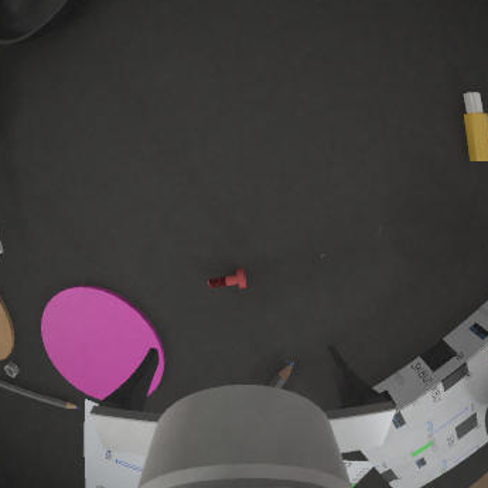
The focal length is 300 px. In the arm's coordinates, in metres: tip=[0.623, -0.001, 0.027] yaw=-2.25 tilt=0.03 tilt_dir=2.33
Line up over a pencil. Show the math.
Pencil: at (26, 391)
Where the gripper would land: (241, 328)
Offset right in the picture ≈ -0.205 m
Offset up in the picture ≈ -0.079 m
Picture right, in the arm's axes = (cos(yaw), sin(yaw)) = (cos(-2.25), sin(-2.25)) = (-0.628, -0.778)
Picture up, in the arm's axes = (-sin(yaw), cos(yaw)) = (0.778, -0.628)
Move = offset right × picture right + offset up × picture up = -0.205 × (-0.628, -0.778) + (-0.079) × (0.778, -0.628) = (0.067, 0.209) m
New position = tip + move = (0.623, -0.001) + (0.067, 0.209) = (0.690, 0.208) m
Length of the move = √(0.067² + 0.209²) = 0.219 m
Already lined up (within 0.02 m)? 0.219 ≥ 0.02, so no
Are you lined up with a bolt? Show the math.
Bolt: at (229, 280)
Where the gripper would land: (241, 328)
Offset right in the picture ≈ -0.007 m
Offset up in the picture ≈ 0.037 m
Picture right, in the arm's axes = (cos(yaw), sin(yaw)) = (cos(-2.25), sin(-2.25)) = (-0.628, -0.778)
Picture up, in the arm's axes = (-sin(yaw), cos(yaw)) = (0.778, -0.628)
Move = offset right × picture right + offset up × picture up = -0.007 × (-0.628, -0.778) + 0.037 × (0.778, -0.628) = (0.033, -0.018) m
New position = tip + move = (0.623, -0.001) + (0.033, -0.018) = (0.656, -0.019) m
Length of the move = √(0.033² + (-0.018)²) = 0.038 m
Lined up (within 0.02 m)? 0.038 ≥ 0.02, so no
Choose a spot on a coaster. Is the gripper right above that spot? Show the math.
Coaster: at (98, 338)
Where the gripper would land: (241, 328)
Offset right in the picture ≈ -0.104 m
Offset up in the picture ≈ -0.010 m
Picture right, in the arm's axes = (cos(yaw), sin(yaw)) = (cos(-2.25), sin(-2.25)) = (-0.628, -0.778)
Picture up, in the arm's axes = (-sin(yaw), cos(yaw)) = (0.778, -0.628)
Move = offset right × picture right + offset up × picture up = -0.104 × (-0.628, -0.778) + (-0.010) × (0.778, -0.628) = (0.058, 0.087) m
New position = tip + move = (0.623, -0.001) + (0.058, 0.087) = (0.681, 0.086) m
Length of the move = √(0.058² + 0.087²) = 0.105 m
Lined up (within 0.02 m)? 0.105 ≥ 0.02, so no
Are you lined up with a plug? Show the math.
Plug: at (477, 129)
Where the gripper would land: (241, 328)
Offset right in the picture ≈ 0.161 m
Offset up in the picture ≈ 0.139 m
Picture right, in the arm's axes = (cos(yaw), sin(yaw)) = (cos(-2.25), sin(-2.25)) = (-0.628, -0.778)
Picture up, in the arm's axes = (-sin(yaw), cos(yaw)) = (0.778, -0.628)
Move = offset right × picture right + offset up × picture up = 0.161 × (-0.628, -0.778) + 0.139 × (0.778, -0.628) = (0.007, -0.213) m
New position = tip + move = (0.623, -0.001) + (0.007, -0.213) = (0.630, -0.214) m
Length of the move = √(0.007² + (-0.213)²) = 0.213 m
Lined up (within 0.02 m)? 0.213 ≥ 0.02, so no
